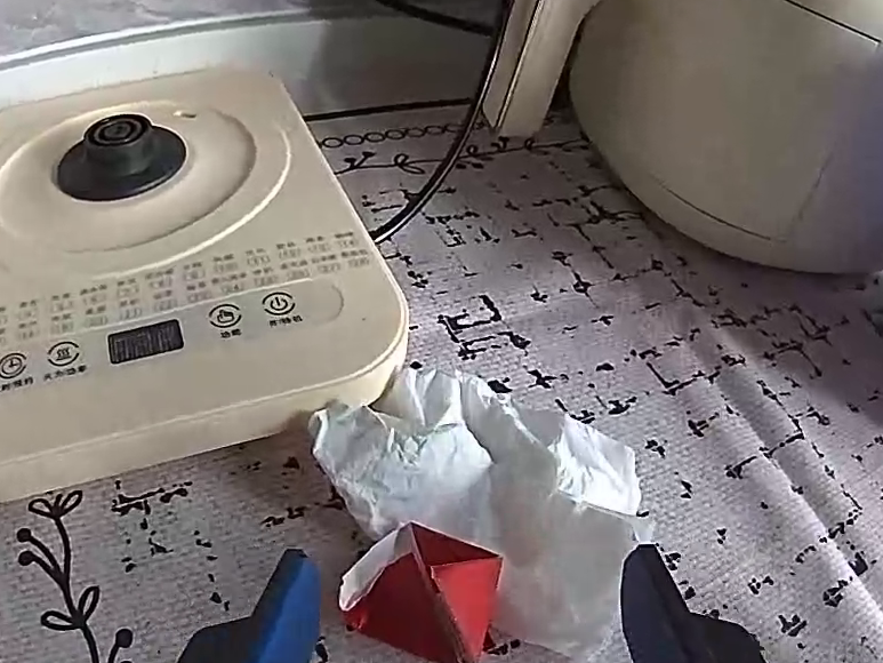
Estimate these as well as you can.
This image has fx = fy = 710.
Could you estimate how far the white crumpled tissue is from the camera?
Seen from the camera, the white crumpled tissue lies at a depth of 0.198 m.
